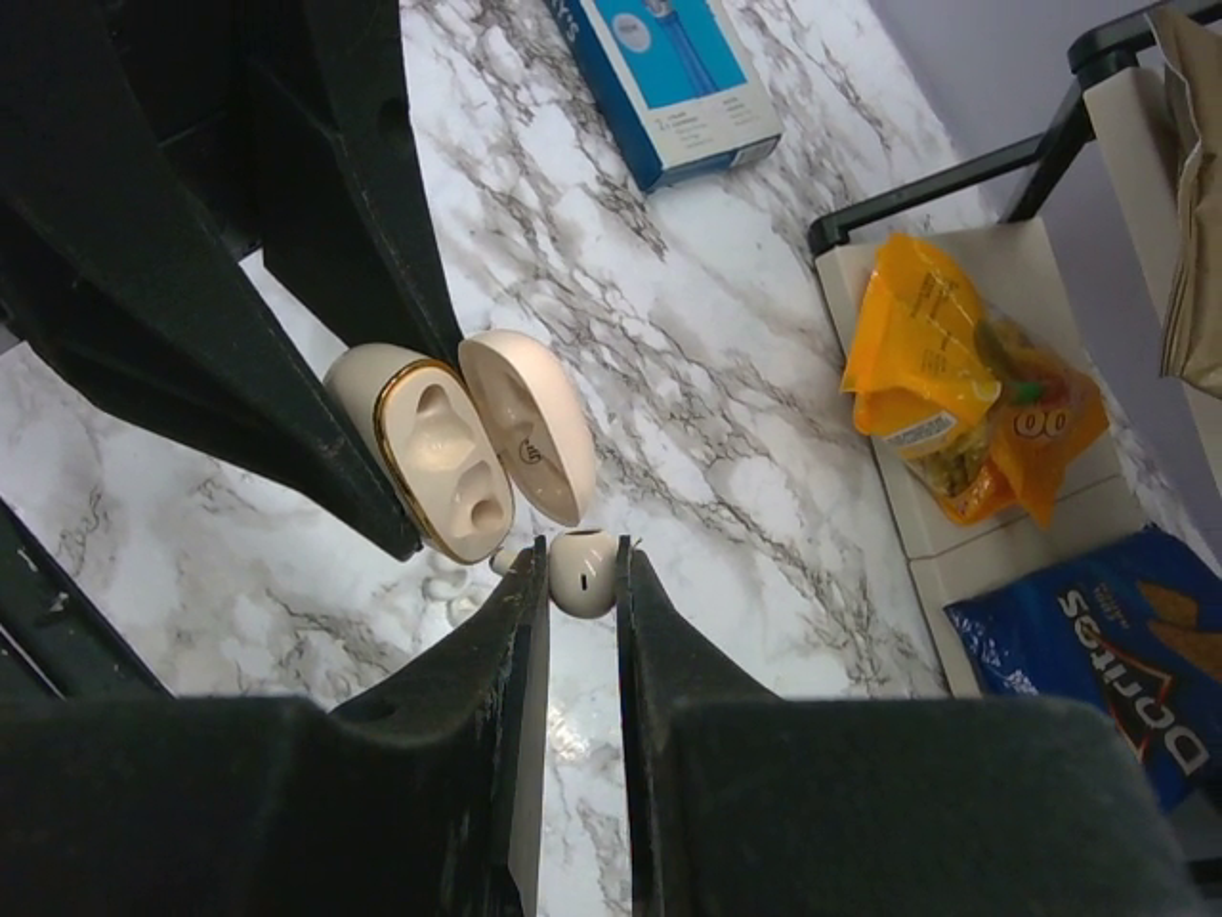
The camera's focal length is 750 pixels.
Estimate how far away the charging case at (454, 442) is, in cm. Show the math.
Real size ≈ 4.0 cm
Endpoints: (396, 481), (562, 373)
Size in the image = √((562 − 396)² + (481 − 373)²) = 198 px
Distance from the camera = focal length × real size / size in the image = 750 × 4.0 / 198 = 15.2 cm
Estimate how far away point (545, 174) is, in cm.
47.8
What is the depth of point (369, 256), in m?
0.146
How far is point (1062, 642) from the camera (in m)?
0.520
